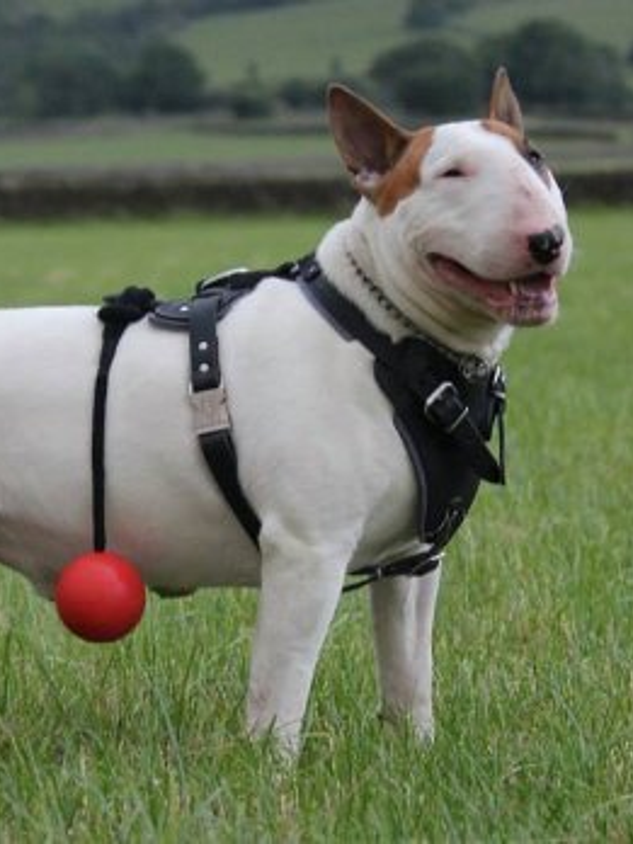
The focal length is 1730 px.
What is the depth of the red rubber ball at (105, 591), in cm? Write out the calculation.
Endpoints: (53, 596), (146, 596)
Real span ≈ 18.8 cm
Span in pixels = 146 - 53 = 93 px
Distance from the camera = focal length · real span / span in pixels = 1730 · 18.8 / 93 = 349.7 cm
